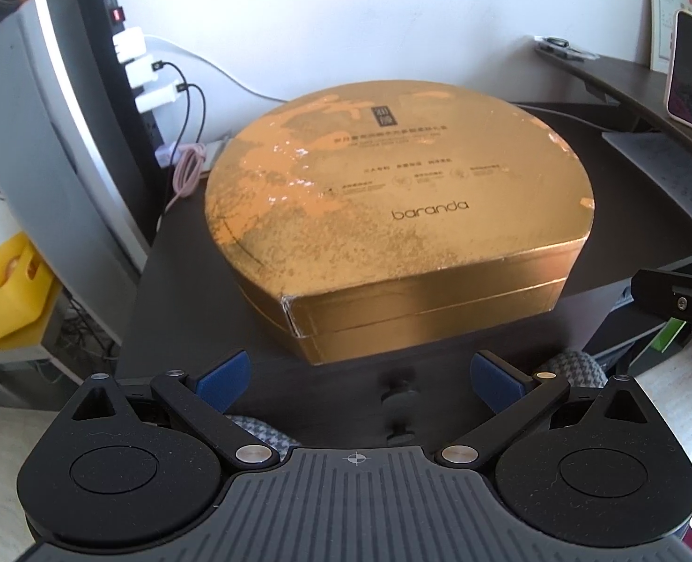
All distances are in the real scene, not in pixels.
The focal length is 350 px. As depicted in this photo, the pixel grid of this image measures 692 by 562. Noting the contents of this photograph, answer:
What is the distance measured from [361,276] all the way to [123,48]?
47.3 cm

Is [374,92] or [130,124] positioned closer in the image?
[374,92]

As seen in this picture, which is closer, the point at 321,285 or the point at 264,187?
the point at 321,285

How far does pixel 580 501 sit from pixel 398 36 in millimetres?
639

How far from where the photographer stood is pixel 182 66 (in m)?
0.469

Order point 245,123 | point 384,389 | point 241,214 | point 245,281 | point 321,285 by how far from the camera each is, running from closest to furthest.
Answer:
point 321,285 → point 245,281 → point 241,214 → point 384,389 → point 245,123

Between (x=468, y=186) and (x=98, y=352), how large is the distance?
0.989m

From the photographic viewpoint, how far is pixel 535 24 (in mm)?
459

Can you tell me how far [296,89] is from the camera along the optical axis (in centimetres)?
54.4

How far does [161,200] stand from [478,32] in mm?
640

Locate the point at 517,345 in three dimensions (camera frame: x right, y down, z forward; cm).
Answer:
(18.8, 7.2, 34.8)

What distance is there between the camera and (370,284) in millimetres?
214

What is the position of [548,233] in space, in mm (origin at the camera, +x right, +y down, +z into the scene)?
(145, -33, 219)

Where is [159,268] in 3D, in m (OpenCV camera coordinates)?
(-0.231, -0.014, 0.390)

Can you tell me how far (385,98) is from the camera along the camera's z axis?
14.34 inches

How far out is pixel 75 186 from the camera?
0.379 metres

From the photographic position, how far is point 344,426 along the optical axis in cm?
44.4

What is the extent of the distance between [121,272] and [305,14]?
0.522 m

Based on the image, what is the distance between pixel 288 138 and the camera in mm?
326

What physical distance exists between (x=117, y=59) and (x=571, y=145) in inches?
28.28

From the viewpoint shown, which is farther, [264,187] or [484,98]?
[484,98]

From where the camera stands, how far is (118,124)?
1.388 ft

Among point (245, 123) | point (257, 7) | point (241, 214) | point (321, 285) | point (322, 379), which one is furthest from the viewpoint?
point (245, 123)
